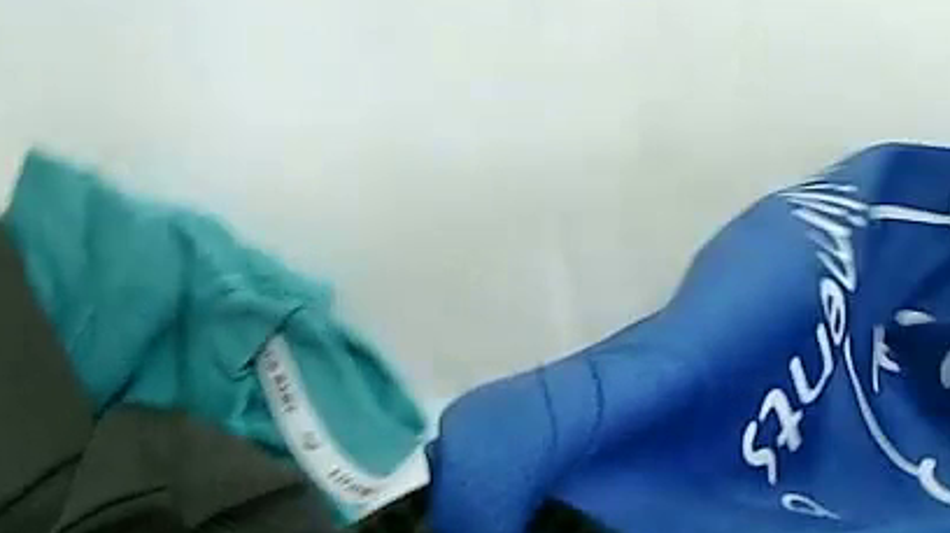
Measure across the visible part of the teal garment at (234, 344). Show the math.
Actual span ≈ 12.5 cm
Endpoints: (27, 265), (421, 415)
Span in pixels = sqrt((421 - 27)^2 + (415 - 265)^2) = 422 px
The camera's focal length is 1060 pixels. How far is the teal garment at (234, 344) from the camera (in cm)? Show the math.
Depth = focal length * actual span / span in pixels = 1060 * 12.5 / 422 = 31.4 cm
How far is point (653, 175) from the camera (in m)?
0.291
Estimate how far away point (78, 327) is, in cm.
30.5
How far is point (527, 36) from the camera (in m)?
0.300
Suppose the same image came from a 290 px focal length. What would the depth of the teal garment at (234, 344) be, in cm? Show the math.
Depth = focal length * actual span / span in pixels = 290 * 12.5 / 422 = 8.6 cm
